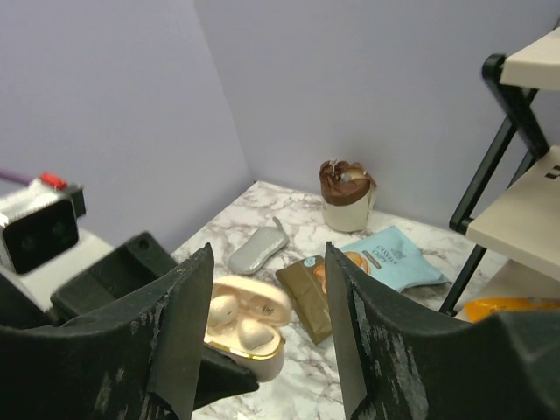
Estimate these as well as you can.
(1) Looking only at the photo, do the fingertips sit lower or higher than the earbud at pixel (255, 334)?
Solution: Higher
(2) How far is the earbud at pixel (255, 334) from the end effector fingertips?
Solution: 5.3 cm
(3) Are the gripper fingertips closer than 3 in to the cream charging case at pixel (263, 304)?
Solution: Yes
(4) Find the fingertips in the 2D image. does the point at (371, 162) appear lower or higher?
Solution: Higher
